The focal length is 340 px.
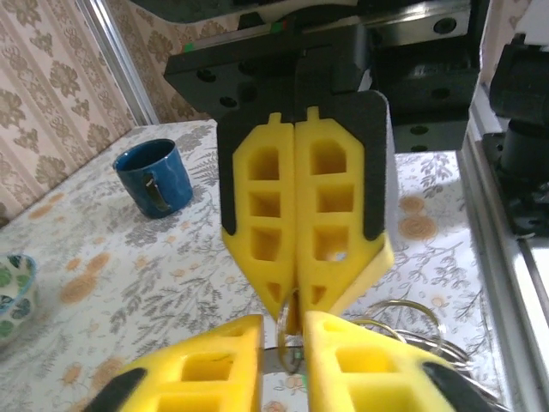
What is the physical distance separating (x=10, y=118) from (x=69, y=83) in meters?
0.150

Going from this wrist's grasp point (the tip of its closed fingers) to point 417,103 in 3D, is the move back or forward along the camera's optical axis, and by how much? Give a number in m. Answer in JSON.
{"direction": "forward", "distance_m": 0.024}

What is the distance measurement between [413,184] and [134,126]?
0.719 metres

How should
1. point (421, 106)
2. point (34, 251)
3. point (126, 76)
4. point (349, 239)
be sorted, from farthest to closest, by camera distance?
point (126, 76), point (34, 251), point (421, 106), point (349, 239)

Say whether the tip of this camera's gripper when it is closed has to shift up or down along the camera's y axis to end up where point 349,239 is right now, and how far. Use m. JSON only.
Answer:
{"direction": "up", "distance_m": 0.025}

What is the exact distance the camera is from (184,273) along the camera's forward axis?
1.253 ft

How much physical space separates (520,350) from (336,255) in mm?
229

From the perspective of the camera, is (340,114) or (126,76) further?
(126,76)

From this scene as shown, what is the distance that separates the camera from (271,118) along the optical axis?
10.0 centimetres

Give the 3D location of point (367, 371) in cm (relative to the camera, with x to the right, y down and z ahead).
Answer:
(2.0, 3.7, 7.4)

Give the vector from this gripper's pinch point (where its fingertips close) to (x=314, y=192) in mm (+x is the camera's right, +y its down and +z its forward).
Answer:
(9, -38, 1)

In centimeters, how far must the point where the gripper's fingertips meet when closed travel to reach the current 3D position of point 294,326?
0.6

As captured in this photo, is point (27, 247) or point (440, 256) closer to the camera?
point (440, 256)

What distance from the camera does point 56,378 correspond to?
0.306m

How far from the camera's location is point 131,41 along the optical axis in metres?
0.763

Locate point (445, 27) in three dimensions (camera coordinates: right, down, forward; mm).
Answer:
(49, -52, 96)

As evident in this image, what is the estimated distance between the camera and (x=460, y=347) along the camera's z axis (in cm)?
25.2

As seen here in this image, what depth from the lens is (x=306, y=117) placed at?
9.5 centimetres

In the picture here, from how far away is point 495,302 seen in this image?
0.276m

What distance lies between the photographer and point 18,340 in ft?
1.162

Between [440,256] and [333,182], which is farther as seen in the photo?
[440,256]

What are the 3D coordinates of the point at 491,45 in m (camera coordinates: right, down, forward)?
(0.368, -0.275, 0.567)

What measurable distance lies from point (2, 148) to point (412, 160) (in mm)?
677

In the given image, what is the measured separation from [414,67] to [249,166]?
0.207 ft

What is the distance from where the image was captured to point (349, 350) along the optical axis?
0.072m

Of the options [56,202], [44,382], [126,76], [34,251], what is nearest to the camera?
[44,382]

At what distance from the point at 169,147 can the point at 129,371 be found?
0.455m
